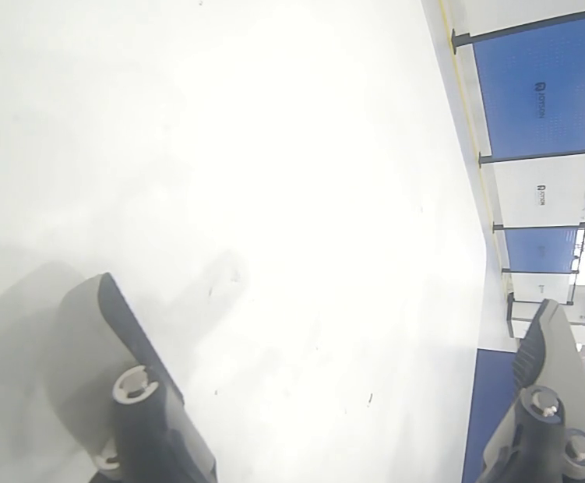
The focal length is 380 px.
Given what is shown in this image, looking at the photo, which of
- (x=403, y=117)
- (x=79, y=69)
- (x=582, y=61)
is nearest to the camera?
(x=79, y=69)

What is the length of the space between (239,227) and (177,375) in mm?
69

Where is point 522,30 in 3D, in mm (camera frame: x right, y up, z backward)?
(1687, 1573, -2669)

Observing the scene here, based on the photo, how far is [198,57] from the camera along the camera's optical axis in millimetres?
160

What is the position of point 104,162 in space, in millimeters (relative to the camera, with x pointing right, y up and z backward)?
(-59, 25, -129)

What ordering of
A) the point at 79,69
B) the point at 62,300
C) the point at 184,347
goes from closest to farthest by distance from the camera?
the point at 62,300 < the point at 79,69 < the point at 184,347

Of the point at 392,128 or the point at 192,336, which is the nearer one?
the point at 192,336

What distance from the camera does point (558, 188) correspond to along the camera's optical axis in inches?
149.81

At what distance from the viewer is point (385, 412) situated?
0.32m

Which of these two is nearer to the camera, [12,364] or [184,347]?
[12,364]

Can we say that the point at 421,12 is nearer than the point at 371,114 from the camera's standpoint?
No

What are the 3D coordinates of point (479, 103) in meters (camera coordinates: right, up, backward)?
(1.690, 1.266, -3.321)

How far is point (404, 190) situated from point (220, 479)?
0.28 meters

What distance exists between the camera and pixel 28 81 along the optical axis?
113mm

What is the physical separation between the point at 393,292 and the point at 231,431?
0.683 ft

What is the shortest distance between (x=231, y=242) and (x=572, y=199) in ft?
16.01

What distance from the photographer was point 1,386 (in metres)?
0.10

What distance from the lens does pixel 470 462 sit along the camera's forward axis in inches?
25.39

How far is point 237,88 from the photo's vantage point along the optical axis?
178mm

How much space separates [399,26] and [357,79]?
11.3cm

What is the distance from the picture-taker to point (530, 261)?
5.16 m

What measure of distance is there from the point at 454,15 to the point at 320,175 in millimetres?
3293

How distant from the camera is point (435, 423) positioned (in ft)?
1.53
